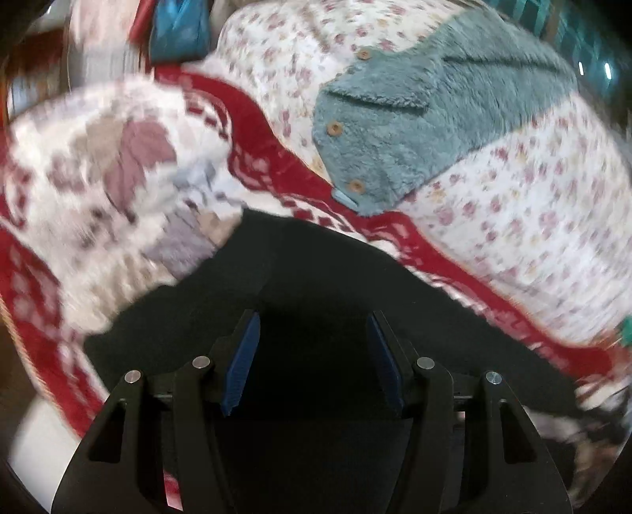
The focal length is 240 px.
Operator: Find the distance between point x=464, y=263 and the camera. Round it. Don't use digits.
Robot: Fifteen inches
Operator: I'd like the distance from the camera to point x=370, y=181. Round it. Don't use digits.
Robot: Fifteen inches
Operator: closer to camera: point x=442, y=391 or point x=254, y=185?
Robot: Point x=442, y=391
